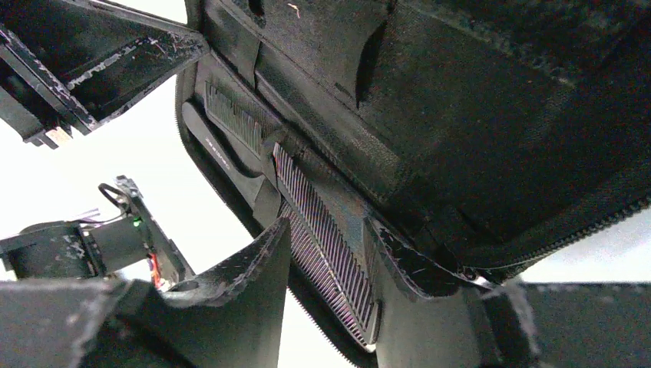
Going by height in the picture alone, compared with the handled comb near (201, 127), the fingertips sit lower.
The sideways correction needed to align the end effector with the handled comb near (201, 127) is 8.3 centimetres left.
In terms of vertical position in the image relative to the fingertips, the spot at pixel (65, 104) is further up.
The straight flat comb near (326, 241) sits 0.9 centimetres from the gripper's fingertips.
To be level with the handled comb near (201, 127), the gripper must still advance 8.5 centimetres.
